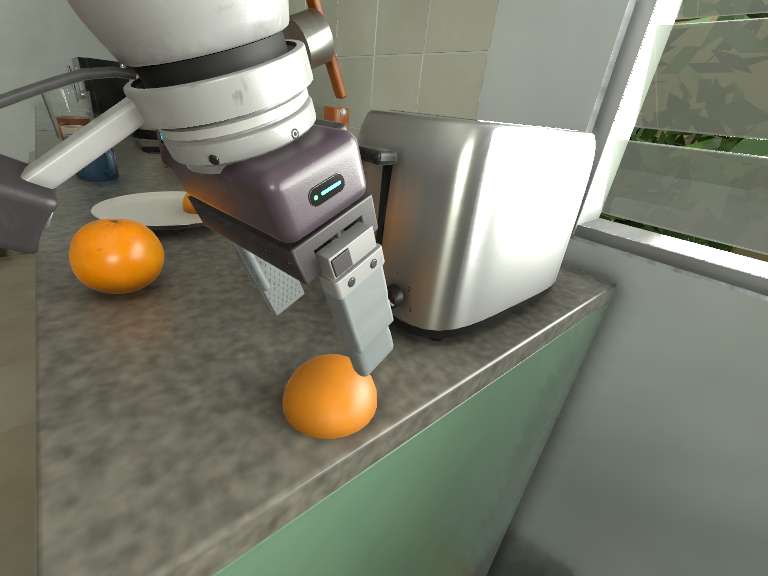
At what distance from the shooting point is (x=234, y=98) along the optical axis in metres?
0.12

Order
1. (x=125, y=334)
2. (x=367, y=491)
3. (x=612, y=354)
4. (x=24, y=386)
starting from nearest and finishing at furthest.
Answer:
(x=367, y=491) < (x=125, y=334) < (x=612, y=354) < (x=24, y=386)

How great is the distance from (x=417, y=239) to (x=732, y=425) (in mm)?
495

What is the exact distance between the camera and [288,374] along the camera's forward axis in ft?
0.90

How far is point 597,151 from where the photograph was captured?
509 millimetres

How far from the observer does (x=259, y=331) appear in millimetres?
321

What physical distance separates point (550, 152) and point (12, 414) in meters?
1.84

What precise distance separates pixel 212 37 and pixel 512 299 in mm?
336

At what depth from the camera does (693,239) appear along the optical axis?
1320 mm

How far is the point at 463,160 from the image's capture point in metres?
0.26

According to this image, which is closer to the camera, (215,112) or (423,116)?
(215,112)

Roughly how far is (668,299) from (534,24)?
0.43m

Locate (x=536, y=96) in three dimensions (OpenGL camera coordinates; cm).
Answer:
(23.3, 29.3, -53.6)

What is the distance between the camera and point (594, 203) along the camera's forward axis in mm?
565

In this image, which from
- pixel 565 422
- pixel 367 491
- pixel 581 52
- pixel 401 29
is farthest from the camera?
pixel 401 29

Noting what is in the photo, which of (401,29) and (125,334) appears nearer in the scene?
(125,334)

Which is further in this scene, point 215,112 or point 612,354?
point 612,354

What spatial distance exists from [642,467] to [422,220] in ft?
1.84

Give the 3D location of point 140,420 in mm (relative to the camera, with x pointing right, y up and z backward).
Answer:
(-156, -85, -225)

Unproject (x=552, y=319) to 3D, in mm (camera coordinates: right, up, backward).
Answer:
(189, -35, -395)

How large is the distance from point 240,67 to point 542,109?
0.54 m

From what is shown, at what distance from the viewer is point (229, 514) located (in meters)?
0.18

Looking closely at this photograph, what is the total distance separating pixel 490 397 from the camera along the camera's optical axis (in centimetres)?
34.9
